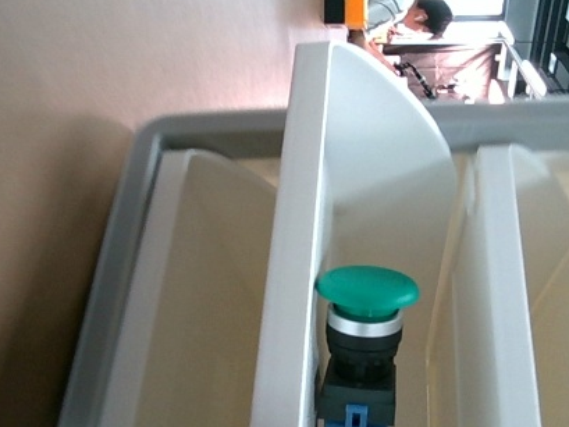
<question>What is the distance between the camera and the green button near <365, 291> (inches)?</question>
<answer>It's 7.5 in away.</answer>
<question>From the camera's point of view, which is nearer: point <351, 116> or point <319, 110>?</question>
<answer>Point <319, 110> is the nearer one.</answer>
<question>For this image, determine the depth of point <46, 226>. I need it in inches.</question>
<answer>It's roughly 7.2 in from the lens.</answer>
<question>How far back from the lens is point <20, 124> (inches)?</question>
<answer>Roughly 6.7 in from the viewpoint.</answer>
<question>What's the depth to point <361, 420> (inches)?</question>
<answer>Somewhere near 7.7 in.</answer>
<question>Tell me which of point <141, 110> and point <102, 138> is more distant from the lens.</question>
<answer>I think point <141, 110>.</answer>
